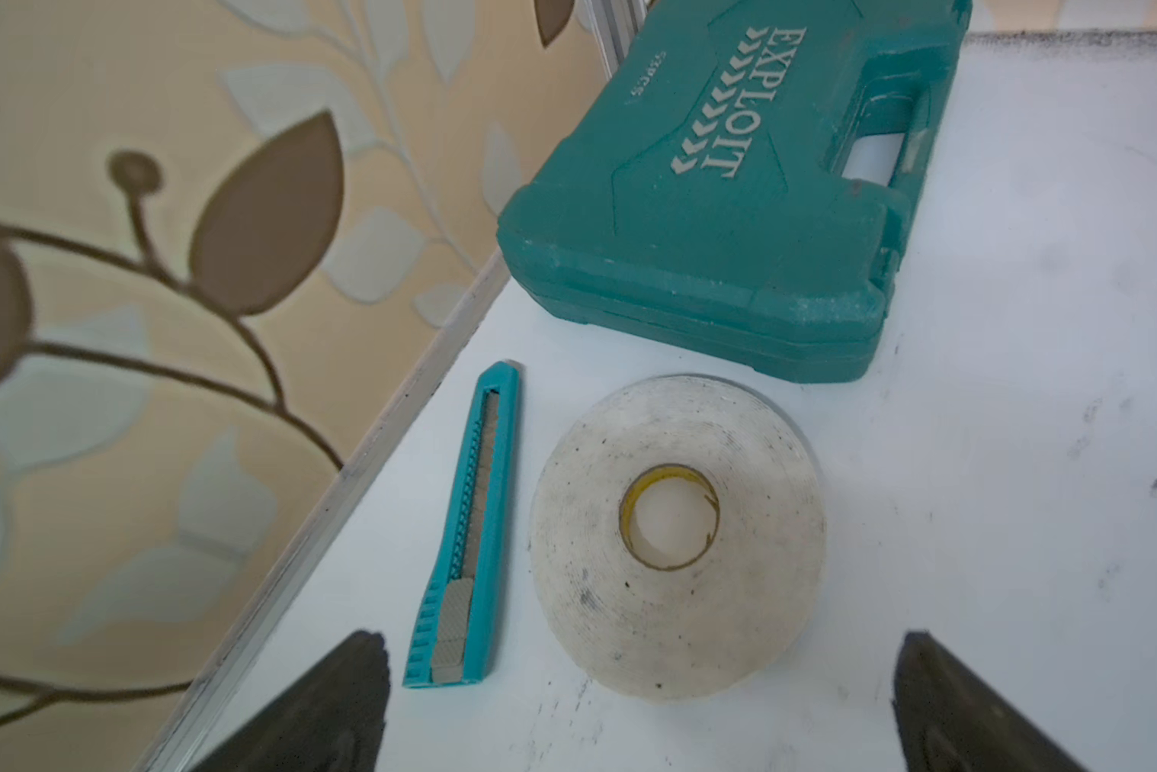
Query: I'm curious how wide the tape roll is. Use inches.
Result: 4.7in.
Query: what's the real distance the green tool case @ [719, 176] to the teal utility knife @ [465, 524]
Use inches.
Result: 7.4in.
